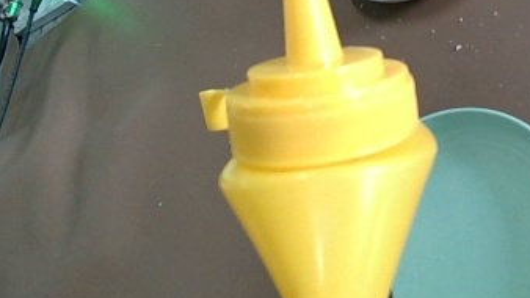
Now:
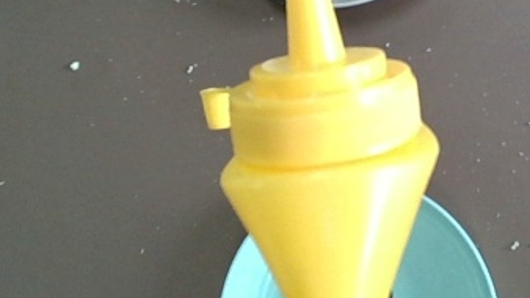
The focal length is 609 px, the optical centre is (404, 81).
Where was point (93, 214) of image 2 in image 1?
[228, 210]
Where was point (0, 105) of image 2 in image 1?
[162, 146]
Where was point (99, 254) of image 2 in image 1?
[233, 242]
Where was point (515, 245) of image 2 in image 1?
out of view
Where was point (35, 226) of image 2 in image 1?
[183, 232]
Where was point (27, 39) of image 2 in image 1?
[183, 93]
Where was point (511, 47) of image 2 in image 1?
out of view
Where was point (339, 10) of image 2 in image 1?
[420, 5]
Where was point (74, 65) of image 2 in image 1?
hidden
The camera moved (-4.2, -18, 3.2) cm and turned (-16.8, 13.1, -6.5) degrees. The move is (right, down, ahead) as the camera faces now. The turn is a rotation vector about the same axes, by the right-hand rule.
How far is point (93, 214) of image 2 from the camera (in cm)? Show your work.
Same point in image 1: (228, 210)
Lens distortion: small
Without the rotation = (228, 210) rotated by (16.8, -13.1, 6.5) degrees = (62, 2)
Parallax in y = 2 - 214 = -212 px
Pixels from centre = 2 - 81 = -79 px
Depth = (focal length · move down - pixels from centre · move ahead) / parallax = (609 · (-18) - (-79) · 3.2) / (-212) = (-10962 - (-252.8)) / (-212) = -10709.2 / (-212) = 50.5 cm
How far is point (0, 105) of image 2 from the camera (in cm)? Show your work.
Same point in image 1: (162, 146)
Lens distortion: small
Without the rotation = (162, 146) rotated by (16.8, -13.1, 6.5) degrees = (-23, -79)
Parallax in y = -79 - 105 = -184 px
Pixels from centre = -79 - 81 = -160 px
Depth = (focal length · move down - pixels from centre · move ahead) / parallax = (609 · (-18) - (-160) · 3.2) / (-184) = (-10962 - (-512)) / (-184) = -10450 / (-184) = 56.8 cm
